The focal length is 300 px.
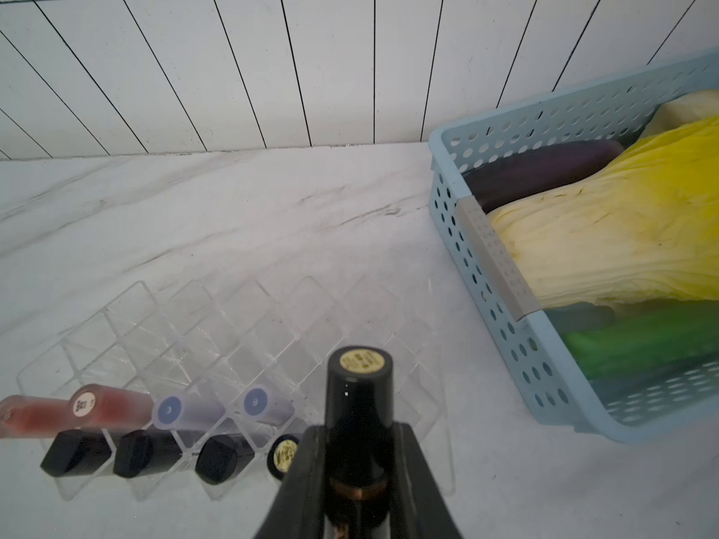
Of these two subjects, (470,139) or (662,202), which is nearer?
(662,202)

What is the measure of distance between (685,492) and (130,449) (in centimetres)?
33.2

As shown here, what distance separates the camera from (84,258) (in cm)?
30.0

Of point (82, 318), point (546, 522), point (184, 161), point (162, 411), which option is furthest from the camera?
point (184, 161)

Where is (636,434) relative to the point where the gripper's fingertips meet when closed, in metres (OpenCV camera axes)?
(0.127, 0.019, 0.043)

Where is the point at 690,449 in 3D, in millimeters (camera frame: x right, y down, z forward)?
(224, 113, 205)

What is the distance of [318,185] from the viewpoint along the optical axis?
0.326m

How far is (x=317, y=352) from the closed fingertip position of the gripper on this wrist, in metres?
0.152

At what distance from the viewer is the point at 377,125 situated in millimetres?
349

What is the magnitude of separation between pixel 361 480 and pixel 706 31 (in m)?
0.433

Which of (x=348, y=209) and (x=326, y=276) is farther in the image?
(x=348, y=209)

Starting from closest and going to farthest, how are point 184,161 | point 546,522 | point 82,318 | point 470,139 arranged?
point 546,522 → point 470,139 → point 82,318 → point 184,161

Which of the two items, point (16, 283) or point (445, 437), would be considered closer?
point (445, 437)

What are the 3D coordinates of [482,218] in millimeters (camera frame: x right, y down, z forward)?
(78, -30, 191)

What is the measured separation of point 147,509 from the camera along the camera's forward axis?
20.5 centimetres

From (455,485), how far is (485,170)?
0.228 m

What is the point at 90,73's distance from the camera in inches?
12.05

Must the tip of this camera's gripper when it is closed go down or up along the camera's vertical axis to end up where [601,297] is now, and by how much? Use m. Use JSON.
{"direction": "up", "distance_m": 0.032}

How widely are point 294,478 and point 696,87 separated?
43.3 centimetres

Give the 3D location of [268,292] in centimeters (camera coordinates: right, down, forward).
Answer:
(-8.2, 1.9, 27.2)

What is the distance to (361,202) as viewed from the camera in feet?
1.022

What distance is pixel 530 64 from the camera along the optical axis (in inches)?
11.45

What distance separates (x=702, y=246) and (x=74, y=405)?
359mm

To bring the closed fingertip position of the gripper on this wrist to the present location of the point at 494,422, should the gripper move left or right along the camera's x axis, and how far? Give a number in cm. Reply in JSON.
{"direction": "right", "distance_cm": 9.7}

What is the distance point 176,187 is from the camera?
337 mm

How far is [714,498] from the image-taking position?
194 millimetres

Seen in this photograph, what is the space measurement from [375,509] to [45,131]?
1.688 feet
